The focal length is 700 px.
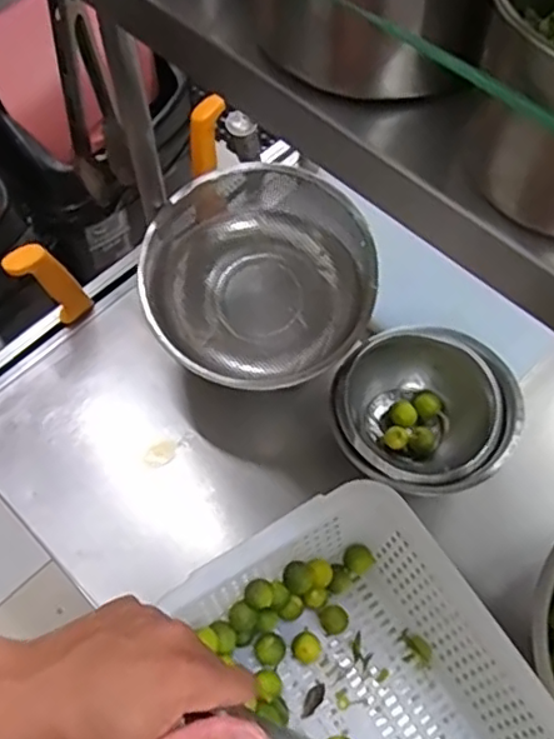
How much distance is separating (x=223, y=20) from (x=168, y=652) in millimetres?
369

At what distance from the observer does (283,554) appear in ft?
1.923

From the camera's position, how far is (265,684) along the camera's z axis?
1.906 ft

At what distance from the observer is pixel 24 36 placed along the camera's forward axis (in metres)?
1.248

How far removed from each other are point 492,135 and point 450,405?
40.7 cm

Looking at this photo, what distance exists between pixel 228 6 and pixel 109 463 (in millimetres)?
446

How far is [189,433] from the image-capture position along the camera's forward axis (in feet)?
2.361

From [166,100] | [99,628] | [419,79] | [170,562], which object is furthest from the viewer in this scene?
[166,100]

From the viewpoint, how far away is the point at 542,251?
354 mm

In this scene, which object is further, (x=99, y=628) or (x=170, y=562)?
(x=170, y=562)

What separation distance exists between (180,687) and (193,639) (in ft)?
0.089

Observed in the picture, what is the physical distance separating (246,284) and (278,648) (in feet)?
1.202

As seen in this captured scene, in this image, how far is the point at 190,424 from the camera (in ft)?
2.373

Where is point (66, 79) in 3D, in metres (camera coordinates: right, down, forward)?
(-0.174, -0.240, 0.579)

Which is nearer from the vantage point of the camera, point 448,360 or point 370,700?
point 370,700

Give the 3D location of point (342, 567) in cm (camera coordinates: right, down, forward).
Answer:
(5.9, 17.9, 63.0)

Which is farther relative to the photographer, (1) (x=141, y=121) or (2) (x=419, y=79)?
(1) (x=141, y=121)

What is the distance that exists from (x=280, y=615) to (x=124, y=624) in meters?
0.230

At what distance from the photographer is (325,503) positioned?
0.586 m

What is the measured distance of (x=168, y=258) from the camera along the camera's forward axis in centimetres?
70.1

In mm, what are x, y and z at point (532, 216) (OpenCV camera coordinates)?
(119, -71, 333)

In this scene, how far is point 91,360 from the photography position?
2.514 feet

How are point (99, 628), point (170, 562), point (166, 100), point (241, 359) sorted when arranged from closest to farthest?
point (99, 628) → point (170, 562) → point (241, 359) → point (166, 100)
